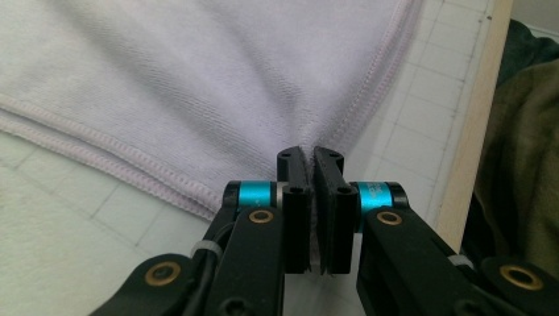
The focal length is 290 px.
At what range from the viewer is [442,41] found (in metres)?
0.16

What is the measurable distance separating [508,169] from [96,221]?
24.9cm

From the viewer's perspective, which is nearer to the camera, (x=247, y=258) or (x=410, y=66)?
(x=247, y=258)

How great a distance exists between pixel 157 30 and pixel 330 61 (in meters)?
0.10

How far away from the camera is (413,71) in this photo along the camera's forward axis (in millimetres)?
147

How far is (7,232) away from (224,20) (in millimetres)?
144

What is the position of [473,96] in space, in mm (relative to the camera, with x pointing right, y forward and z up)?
(95, 138, 30)

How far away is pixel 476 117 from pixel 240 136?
109 mm

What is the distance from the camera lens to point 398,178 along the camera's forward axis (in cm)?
12.0

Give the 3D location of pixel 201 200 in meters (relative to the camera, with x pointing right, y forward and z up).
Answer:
(-0.030, 0.108, -0.016)

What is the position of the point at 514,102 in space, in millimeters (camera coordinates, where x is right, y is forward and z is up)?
(197, 237, 47)

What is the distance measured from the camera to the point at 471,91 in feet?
0.46

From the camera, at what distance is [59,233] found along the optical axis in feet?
0.37

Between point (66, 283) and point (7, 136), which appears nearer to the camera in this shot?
point (66, 283)

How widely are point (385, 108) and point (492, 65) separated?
0.07 metres

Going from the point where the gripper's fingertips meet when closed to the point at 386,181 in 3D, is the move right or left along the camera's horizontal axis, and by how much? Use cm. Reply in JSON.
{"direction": "right", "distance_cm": 3.5}

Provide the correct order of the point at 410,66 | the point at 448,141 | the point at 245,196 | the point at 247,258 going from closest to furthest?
the point at 247,258 → the point at 245,196 → the point at 448,141 → the point at 410,66

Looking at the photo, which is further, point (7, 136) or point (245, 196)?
point (7, 136)

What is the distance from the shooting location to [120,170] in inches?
4.94

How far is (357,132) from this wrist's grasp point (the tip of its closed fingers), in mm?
34

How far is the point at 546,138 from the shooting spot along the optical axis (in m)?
0.20

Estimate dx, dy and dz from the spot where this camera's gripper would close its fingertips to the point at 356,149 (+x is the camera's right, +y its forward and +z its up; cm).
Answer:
(2.4, 1.3, 1.1)

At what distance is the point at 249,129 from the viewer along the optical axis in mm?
120

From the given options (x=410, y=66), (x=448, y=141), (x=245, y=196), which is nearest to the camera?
(x=245, y=196)

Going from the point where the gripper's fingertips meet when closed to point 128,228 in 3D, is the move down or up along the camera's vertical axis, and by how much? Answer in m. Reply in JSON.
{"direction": "down", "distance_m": 0.021}

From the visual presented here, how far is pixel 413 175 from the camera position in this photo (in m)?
0.12

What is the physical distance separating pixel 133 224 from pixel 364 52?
13.8 cm
